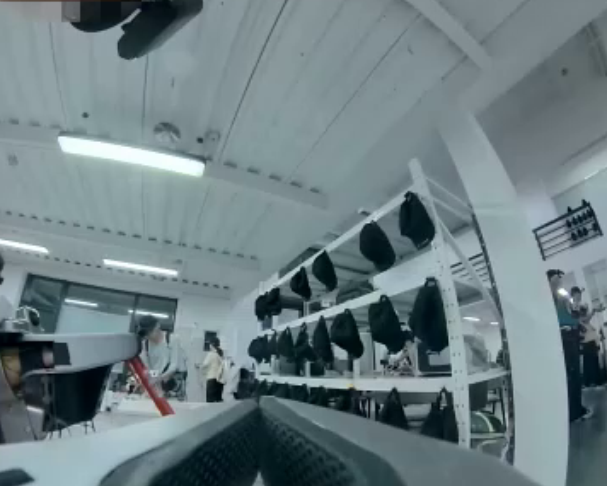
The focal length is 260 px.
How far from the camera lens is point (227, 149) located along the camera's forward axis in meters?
2.203

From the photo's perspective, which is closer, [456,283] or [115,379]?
[456,283]

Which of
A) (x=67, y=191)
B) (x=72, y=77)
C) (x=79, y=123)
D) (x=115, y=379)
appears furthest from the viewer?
(x=115, y=379)

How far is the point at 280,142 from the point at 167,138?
967 millimetres

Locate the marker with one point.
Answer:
(150,393)

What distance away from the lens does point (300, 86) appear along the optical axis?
69.29 inches

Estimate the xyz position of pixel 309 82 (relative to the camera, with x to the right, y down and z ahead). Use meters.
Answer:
(0.071, -1.155, 1.744)

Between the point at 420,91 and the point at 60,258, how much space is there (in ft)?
19.585

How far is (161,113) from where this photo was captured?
5.871 ft

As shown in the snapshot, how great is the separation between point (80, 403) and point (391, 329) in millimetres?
1092

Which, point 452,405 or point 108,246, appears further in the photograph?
point 108,246

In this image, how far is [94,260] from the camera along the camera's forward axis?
150.51 inches

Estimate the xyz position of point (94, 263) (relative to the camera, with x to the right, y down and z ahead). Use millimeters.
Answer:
(-3957, 310, 3933)

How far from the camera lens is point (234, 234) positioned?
3552 mm

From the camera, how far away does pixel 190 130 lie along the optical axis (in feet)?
6.471

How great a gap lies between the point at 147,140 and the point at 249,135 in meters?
0.929

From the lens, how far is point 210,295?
4803 millimetres

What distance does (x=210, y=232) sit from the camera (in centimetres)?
347.4
